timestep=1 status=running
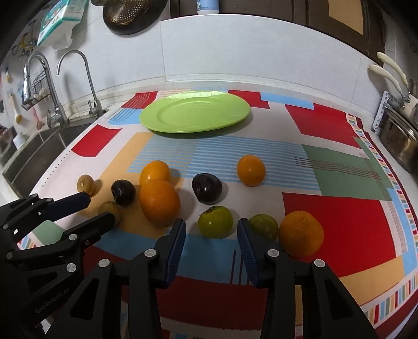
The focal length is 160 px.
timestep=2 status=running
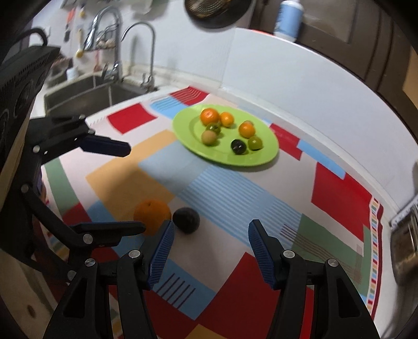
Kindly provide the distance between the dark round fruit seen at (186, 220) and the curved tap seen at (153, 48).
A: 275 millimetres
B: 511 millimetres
B
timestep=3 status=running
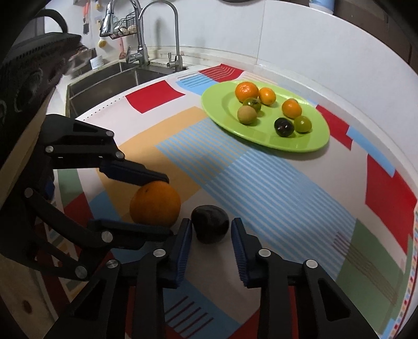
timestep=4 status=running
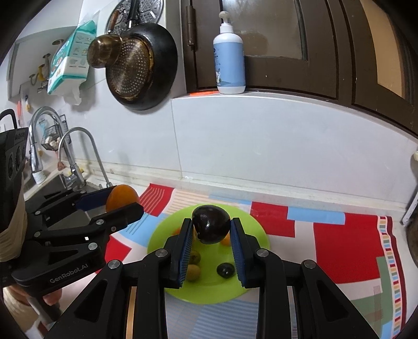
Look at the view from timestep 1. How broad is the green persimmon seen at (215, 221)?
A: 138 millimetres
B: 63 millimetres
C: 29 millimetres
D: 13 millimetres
C
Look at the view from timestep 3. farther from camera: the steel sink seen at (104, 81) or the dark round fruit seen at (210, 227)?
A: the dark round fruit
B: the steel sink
B
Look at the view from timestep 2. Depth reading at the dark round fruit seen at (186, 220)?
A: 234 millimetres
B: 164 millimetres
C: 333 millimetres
B
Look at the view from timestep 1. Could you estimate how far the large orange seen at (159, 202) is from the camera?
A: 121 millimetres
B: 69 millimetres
A
